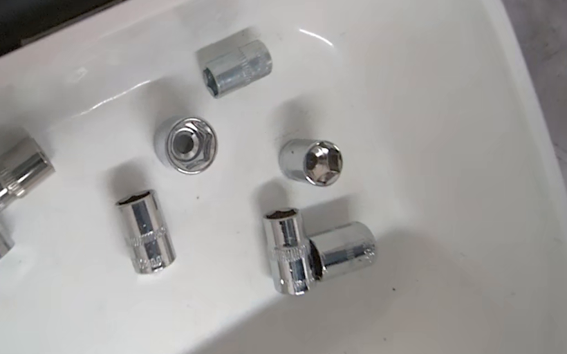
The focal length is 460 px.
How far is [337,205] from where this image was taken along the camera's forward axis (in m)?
0.21

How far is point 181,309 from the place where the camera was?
0.18 m

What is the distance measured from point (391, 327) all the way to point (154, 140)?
0.12m

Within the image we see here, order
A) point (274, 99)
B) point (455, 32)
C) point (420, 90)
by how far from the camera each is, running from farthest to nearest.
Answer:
point (274, 99) > point (420, 90) > point (455, 32)

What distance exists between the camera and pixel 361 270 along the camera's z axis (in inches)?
8.52

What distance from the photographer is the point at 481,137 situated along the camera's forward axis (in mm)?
166

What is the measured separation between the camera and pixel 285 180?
0.20 metres

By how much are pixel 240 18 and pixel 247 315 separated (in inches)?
4.33

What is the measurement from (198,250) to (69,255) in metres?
0.05

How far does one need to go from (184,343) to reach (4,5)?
13.6 cm

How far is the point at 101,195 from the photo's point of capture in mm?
164

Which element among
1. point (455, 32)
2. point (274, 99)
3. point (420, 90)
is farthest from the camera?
point (274, 99)

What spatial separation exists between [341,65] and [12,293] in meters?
0.15

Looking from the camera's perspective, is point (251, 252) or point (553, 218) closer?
point (553, 218)

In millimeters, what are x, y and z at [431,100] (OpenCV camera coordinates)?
(46, -24, 170)

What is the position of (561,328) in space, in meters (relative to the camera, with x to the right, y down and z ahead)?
(0.081, 0.043, 0.174)

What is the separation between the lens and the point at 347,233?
7.92 inches

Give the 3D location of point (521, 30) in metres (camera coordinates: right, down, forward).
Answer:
(0.104, -0.064, 0.245)

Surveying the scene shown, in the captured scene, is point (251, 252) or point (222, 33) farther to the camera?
point (251, 252)

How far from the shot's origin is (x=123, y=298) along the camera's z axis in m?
0.17

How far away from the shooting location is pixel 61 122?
153mm

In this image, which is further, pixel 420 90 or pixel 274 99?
pixel 274 99

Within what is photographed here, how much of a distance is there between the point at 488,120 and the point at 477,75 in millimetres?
15
